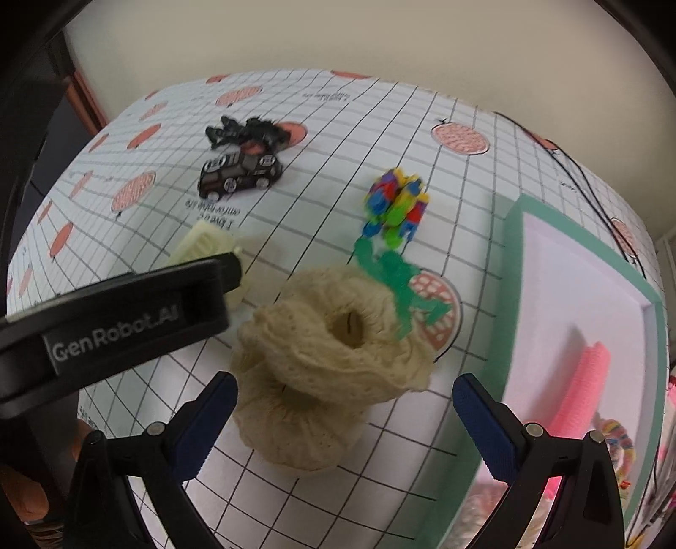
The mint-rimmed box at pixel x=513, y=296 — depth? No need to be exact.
13 centimetres, roughly.
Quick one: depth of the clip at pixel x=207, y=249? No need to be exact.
It's 14 centimetres away.
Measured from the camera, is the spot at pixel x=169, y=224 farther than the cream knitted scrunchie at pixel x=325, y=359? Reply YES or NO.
YES
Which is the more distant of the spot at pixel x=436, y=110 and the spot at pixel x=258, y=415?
I'd go with the spot at pixel x=436, y=110.
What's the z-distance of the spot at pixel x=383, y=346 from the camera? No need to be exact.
Somewhere near 12 centimetres.
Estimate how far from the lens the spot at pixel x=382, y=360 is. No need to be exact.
The camera is 11 centimetres from the spot at pixel x=382, y=360.
